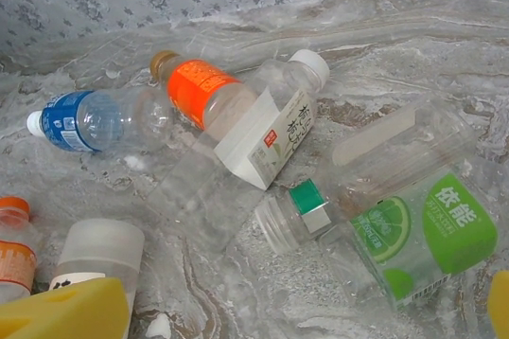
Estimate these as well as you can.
In the left-right direction, how far is the blue-labelled bottle located at (127, 118) from the fingers (m)?
=> It comes to 0.167 meters left.
how far the green label located at (461, 235) from gripper fingers
Answer in m.
=> The fingertips are 0.151 meters from the green label located at (461, 235).
Are my fingertips within 0.2 meters of the orange-and-white bottle located at (17, 235)?
=> No.
